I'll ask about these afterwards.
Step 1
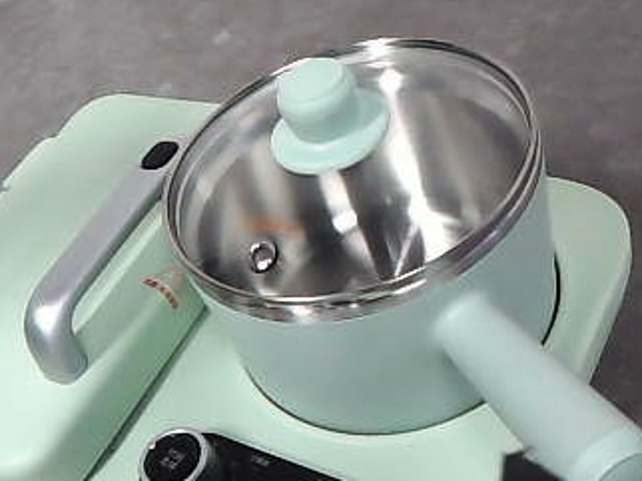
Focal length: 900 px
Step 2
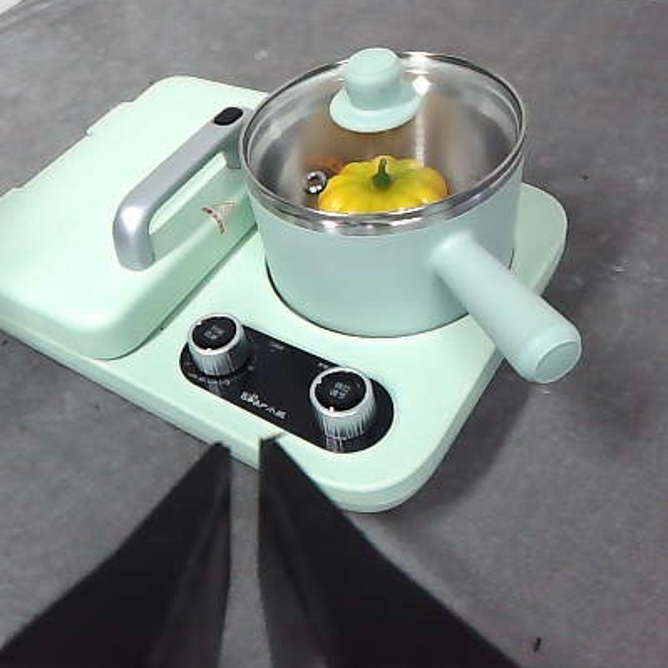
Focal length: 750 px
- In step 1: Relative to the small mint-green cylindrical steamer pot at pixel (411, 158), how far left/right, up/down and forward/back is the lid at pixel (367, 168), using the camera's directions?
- Left by 1.8 cm, down by 0.5 cm and back by 0.6 cm.
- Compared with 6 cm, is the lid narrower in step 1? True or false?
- False.
